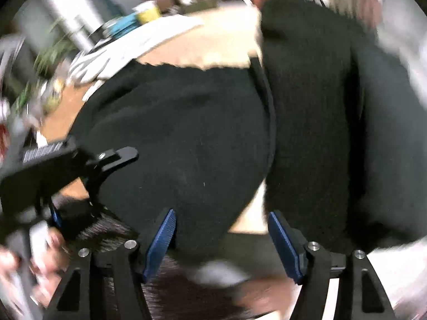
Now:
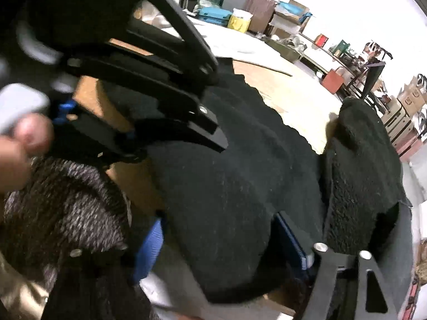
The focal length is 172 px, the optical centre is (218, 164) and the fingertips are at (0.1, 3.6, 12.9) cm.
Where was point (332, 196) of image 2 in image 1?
[271, 98]
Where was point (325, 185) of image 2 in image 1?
[263, 93]
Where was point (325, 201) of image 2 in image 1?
[266, 108]
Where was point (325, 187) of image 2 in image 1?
[263, 95]
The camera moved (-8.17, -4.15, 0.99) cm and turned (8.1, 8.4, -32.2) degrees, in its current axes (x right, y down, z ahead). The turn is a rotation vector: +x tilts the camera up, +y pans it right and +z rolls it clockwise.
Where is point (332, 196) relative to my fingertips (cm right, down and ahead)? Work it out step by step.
Same point in image 1: (271, 98)
Lens distortion: too large to triangulate
Depth: about 17.7 cm
Right of the camera: about 14.2 cm
Down from the camera: about 4.0 cm
Offset = (right, down, depth) - fingertips = (14.2, 4.0, 17.7) - (0.1, 3.6, 12.9) = (14.1, 0.4, 4.8) cm
Between the fingers? no
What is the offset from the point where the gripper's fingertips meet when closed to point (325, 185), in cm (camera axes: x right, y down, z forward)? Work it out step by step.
Same point in image 1: (263, 93)
Lens distortion: too large to triangulate
Depth: about 18.8 cm
Right of the camera: about 13.7 cm
Down from the camera: about 2.7 cm
Offset = (right, down, depth) - fingertips = (13.7, 2.7, 18.8) - (0.1, 3.6, 12.9) = (13.6, -0.9, 5.9) cm
Between the fingers? no
